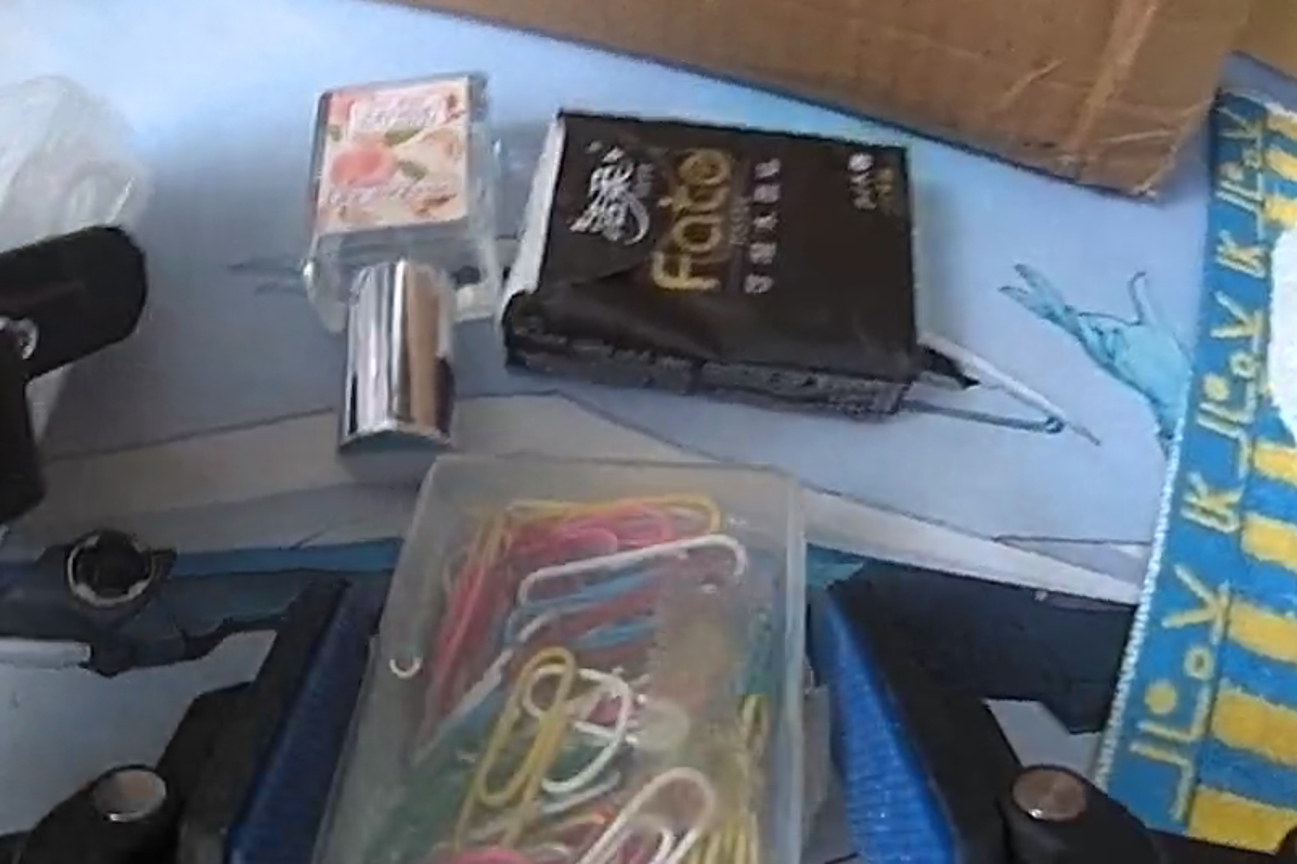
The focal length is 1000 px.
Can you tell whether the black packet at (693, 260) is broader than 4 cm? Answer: Yes.
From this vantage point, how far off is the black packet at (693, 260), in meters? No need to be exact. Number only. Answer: 0.15
